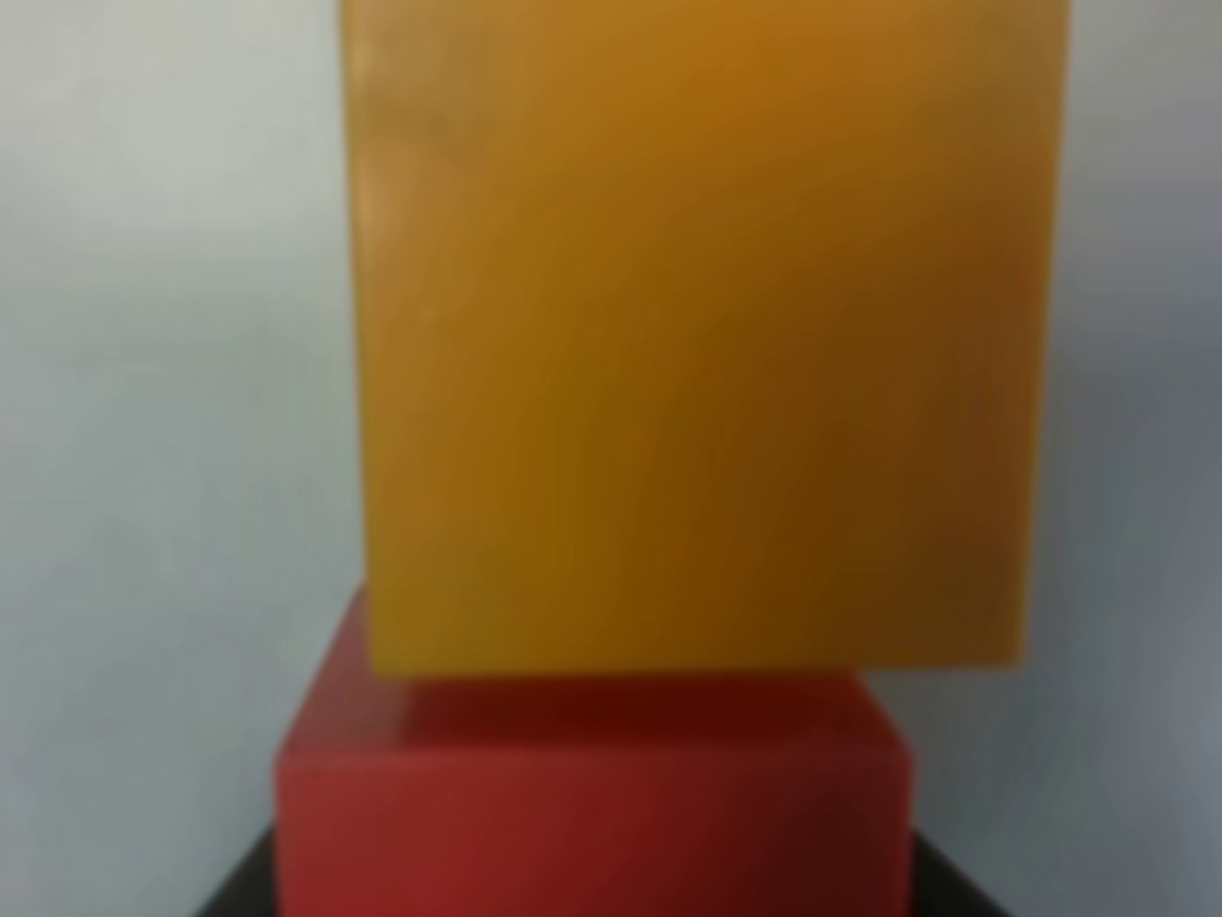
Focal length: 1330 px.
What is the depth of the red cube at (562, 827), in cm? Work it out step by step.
Real span ≈ 4.2 cm
Opposite edges: (277, 827), (909, 827)
Span in the image = 909 − 277 = 632 px
Distance from the camera = focal length × real span / span in the image = 1330 × 4.2 / 632 = 8.8 cm
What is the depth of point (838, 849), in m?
0.089
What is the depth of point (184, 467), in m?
0.129
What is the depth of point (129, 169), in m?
0.124
